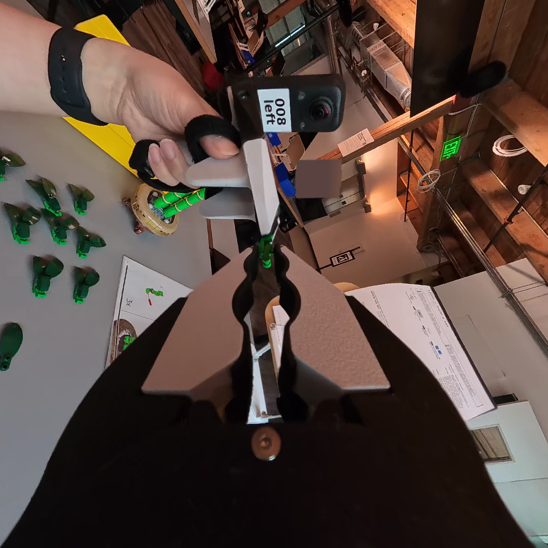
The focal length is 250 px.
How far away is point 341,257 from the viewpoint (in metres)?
3.454

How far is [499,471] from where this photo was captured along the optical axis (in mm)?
3259

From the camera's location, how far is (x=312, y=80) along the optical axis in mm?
216

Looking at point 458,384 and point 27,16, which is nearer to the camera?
point 27,16

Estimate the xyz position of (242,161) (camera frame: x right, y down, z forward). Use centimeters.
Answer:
(-2.2, -7.7, 16.7)

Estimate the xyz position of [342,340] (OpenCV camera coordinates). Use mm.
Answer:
(21, 21, 78)

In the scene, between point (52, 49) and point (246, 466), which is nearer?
point (246, 466)

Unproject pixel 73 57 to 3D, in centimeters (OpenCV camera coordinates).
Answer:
(-14.3, -15.5, 17.3)

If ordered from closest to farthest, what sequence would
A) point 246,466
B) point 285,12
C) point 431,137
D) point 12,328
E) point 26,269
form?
point 246,466
point 12,328
point 26,269
point 431,137
point 285,12

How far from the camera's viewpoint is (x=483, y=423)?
329.5cm

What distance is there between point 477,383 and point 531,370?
4309 millimetres

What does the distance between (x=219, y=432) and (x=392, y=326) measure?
551mm

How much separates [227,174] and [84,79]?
135 millimetres

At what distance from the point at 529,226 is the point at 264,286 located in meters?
3.673

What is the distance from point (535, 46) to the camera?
2.493 m

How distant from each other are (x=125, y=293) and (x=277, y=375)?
0.311 meters

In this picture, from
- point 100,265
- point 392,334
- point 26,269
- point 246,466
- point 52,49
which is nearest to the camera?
point 246,466

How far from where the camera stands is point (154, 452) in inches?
1.94

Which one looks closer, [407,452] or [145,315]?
[407,452]

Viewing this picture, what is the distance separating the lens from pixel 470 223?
4.795 meters

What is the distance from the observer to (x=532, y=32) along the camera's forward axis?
2466 mm

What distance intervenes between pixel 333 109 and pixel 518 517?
16.810 ft

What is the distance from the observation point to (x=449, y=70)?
106.19 inches
